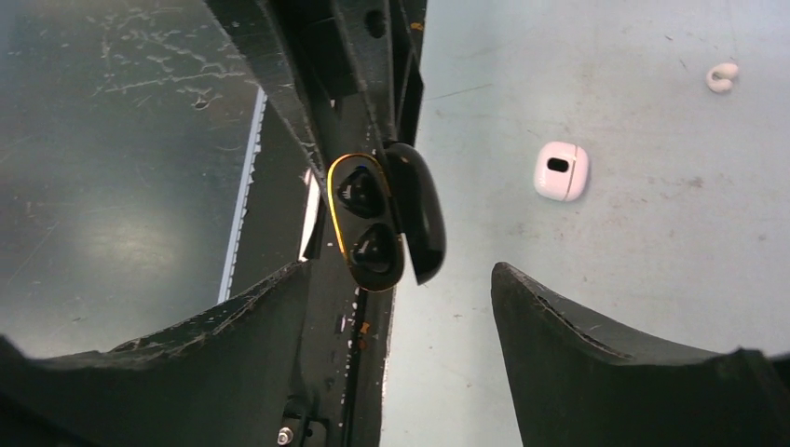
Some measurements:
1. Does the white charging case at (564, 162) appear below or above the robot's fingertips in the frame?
Above
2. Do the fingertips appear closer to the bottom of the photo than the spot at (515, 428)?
No
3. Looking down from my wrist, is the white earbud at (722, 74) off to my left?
No
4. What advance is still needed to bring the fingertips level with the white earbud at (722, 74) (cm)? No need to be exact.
27 cm
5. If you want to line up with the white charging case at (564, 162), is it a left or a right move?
Right
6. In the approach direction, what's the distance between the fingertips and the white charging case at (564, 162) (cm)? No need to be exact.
19 cm
